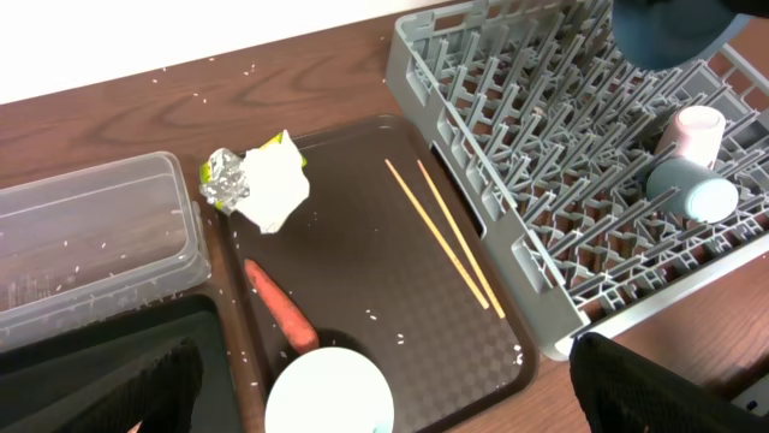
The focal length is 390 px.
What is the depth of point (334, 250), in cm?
48.4
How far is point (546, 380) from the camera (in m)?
0.44
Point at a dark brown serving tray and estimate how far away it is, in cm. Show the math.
Pixel: (353, 257)
Edge pixels: (253, 342), (475, 231)
Apparent span = √((475 − 253)² + (342 − 231)²) = 248 px
Physical span ≈ 29.6 cm
Distance = focal length × physical span ÷ apparent span = 390 × 29.6 ÷ 248 = 46.5 cm
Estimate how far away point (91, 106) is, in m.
0.55
